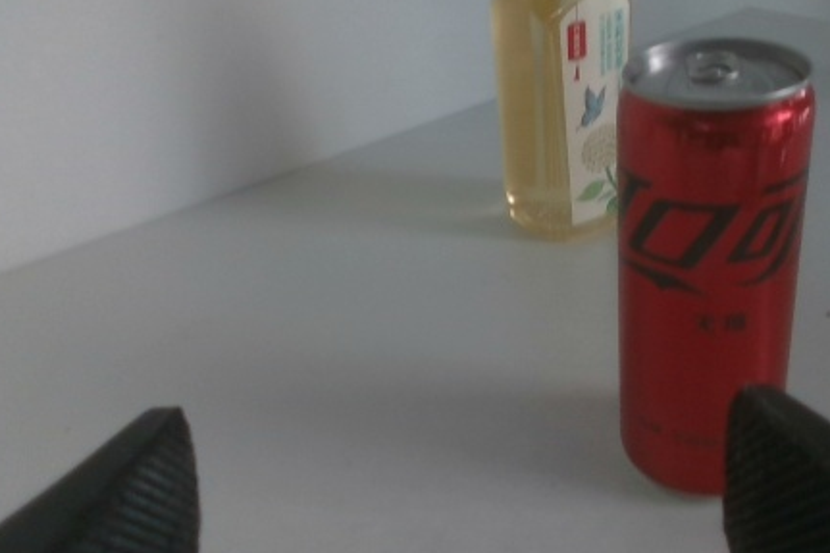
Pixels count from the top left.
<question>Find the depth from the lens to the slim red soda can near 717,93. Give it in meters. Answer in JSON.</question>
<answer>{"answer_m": 0.250}</answer>
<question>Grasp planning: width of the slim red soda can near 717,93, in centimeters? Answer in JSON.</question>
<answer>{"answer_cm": 5.3}</answer>
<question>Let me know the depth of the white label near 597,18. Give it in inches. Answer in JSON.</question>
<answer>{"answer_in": 17.0}</answer>
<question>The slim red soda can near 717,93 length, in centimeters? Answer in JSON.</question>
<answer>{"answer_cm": 15.5}</answer>
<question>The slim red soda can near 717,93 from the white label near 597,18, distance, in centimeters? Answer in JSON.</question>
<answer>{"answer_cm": 19.4}</answer>
